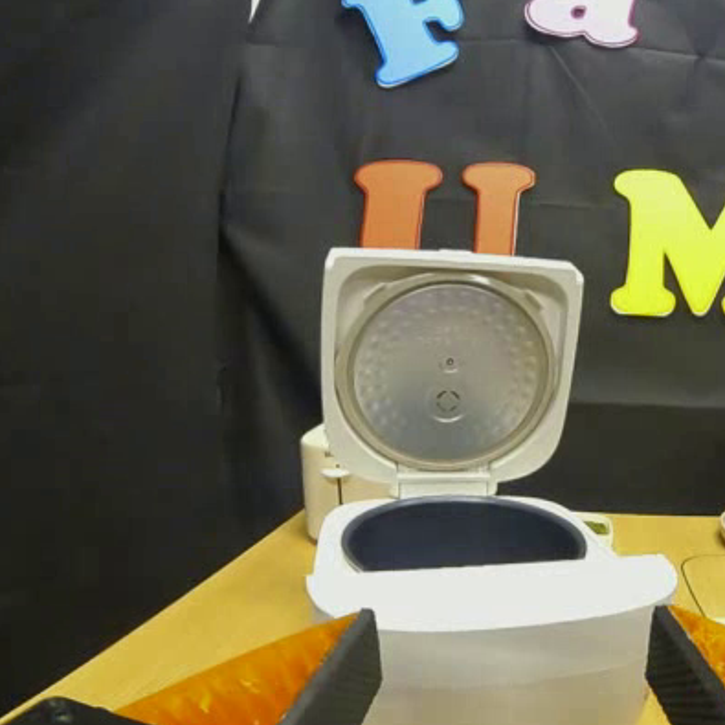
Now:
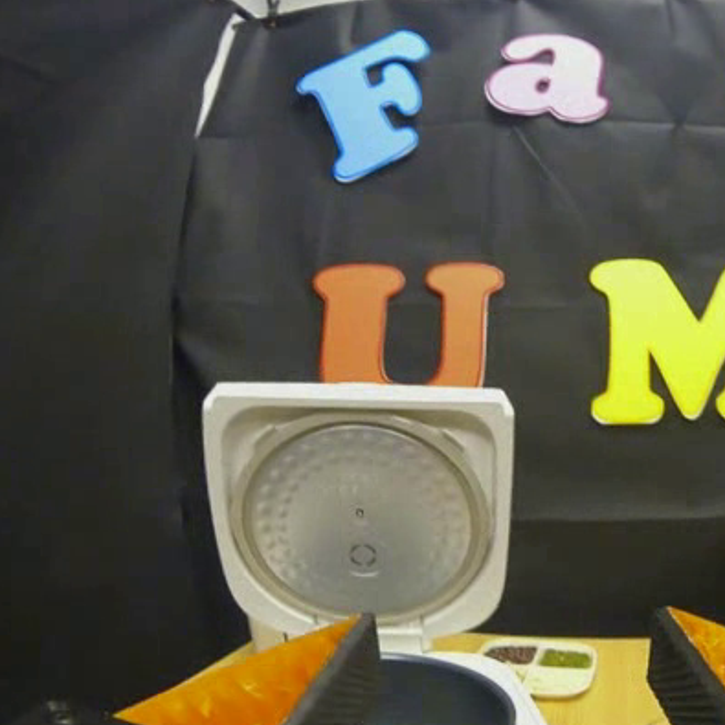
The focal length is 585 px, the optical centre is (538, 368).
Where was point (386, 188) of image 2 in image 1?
[426, 94]
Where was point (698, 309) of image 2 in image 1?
[710, 219]
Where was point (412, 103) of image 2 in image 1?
[453, 20]
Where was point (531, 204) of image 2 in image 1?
[562, 115]
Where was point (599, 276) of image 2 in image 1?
[622, 183]
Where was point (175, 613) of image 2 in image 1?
[213, 502]
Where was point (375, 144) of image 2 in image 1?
[417, 54]
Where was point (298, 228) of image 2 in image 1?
[341, 127]
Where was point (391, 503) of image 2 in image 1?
[477, 354]
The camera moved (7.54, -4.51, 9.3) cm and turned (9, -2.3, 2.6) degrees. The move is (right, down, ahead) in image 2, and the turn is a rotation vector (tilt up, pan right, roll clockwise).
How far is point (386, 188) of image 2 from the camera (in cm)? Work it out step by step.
Match in image 1: (426, 94)
Lens distortion: too large to triangulate
Depth by eye ≈ 89.9 cm
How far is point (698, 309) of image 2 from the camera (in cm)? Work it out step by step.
Match in image 1: (710, 219)
Lens distortion: too large to triangulate
Depth by eye ≈ 86.2 cm
